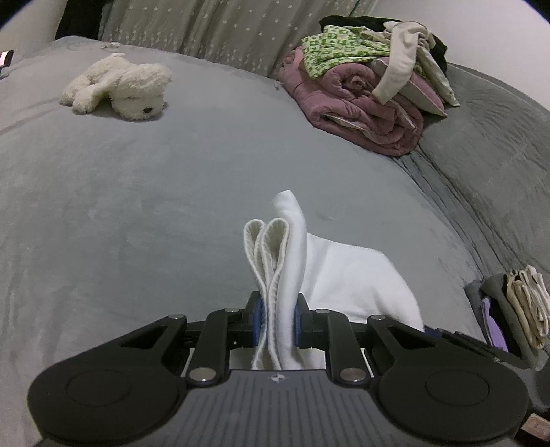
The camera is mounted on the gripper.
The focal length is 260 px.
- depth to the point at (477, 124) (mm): 746
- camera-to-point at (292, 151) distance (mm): 600
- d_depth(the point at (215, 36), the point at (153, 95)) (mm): 1298
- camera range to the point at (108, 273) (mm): 208
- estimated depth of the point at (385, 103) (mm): 811
